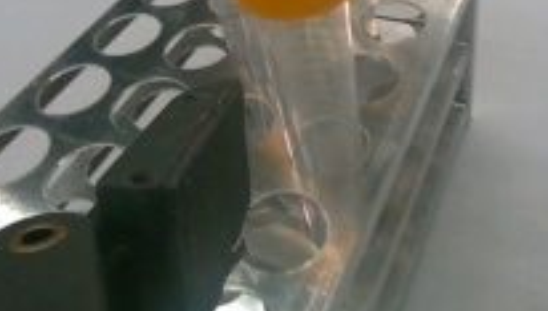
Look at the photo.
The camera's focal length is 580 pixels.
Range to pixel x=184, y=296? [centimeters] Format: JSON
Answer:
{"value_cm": 7.6}
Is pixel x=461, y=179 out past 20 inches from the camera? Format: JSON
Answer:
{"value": false}
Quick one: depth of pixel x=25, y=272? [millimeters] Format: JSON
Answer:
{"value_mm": 68}
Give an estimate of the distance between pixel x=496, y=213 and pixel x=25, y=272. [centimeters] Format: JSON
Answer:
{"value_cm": 16.2}
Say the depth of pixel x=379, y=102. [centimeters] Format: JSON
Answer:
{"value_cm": 13.4}
